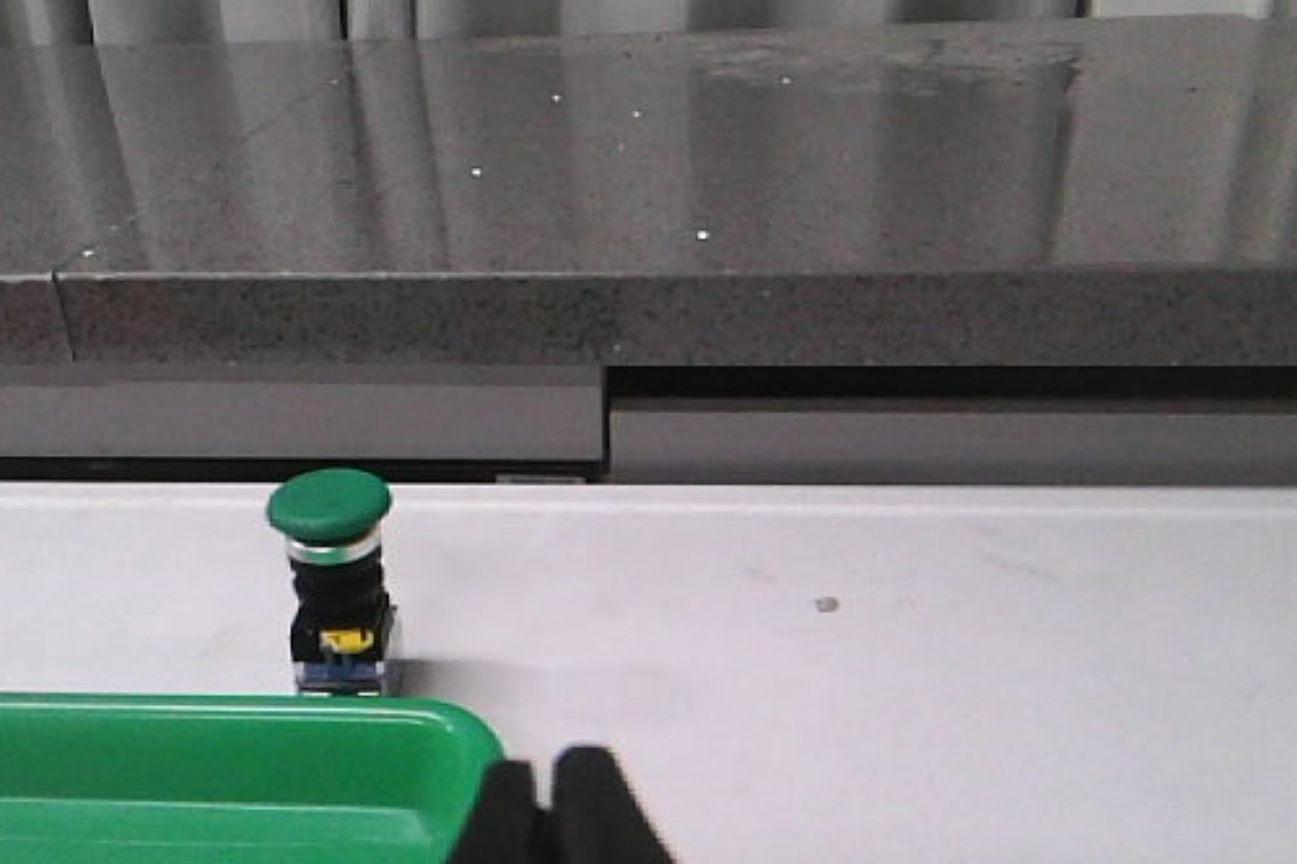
Prompt: Planning a pinch grasp: is the green cap narrower than the 7.5 cm finger gap? (Y/N)
Response: Y

Prompt: How far does the green cap lie from the point of view of this shot, in cm? Roughly is fine. Just the number.
Response: 39

